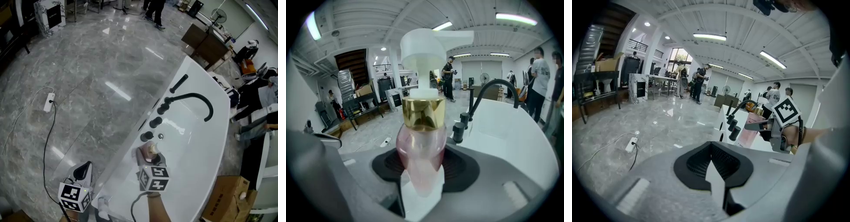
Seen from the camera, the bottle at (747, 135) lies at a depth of 0.23 m.
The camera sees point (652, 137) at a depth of 0.73 m.
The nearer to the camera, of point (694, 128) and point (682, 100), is point (694, 128).
